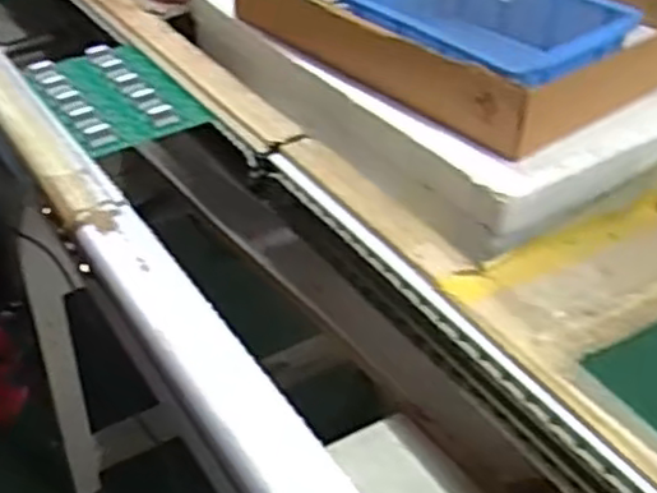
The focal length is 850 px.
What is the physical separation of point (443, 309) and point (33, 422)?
984mm

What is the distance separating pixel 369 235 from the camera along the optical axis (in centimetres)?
63.2

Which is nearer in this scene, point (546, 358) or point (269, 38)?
point (546, 358)

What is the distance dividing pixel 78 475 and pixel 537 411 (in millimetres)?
831

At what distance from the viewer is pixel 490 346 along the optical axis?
0.55m

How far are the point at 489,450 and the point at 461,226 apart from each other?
0.522ft

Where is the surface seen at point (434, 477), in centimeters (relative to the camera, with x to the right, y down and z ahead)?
(6.9, 15.9, 61.0)

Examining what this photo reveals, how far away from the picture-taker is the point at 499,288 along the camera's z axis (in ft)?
1.93

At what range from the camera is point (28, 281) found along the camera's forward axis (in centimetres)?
96.3

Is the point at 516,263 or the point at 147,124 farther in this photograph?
the point at 147,124

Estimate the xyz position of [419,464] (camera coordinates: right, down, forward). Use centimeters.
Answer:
(6.0, 15.3, 61.8)

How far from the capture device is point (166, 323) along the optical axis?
541 mm

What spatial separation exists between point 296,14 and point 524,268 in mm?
316

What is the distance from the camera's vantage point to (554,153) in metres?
0.66

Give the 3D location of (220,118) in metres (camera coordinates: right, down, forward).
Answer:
(-0.099, -0.115, 0.758)

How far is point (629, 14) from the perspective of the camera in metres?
0.69

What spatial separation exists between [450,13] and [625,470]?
1.476ft

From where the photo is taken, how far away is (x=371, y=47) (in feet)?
2.39

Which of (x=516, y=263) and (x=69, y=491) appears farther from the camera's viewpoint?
(x=69, y=491)

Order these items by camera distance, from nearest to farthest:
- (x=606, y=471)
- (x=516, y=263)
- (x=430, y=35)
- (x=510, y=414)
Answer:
(x=606, y=471)
(x=510, y=414)
(x=516, y=263)
(x=430, y=35)

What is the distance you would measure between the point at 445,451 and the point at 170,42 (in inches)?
19.49

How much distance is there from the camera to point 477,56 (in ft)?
2.12

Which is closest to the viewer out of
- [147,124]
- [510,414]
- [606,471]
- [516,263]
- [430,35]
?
[606,471]
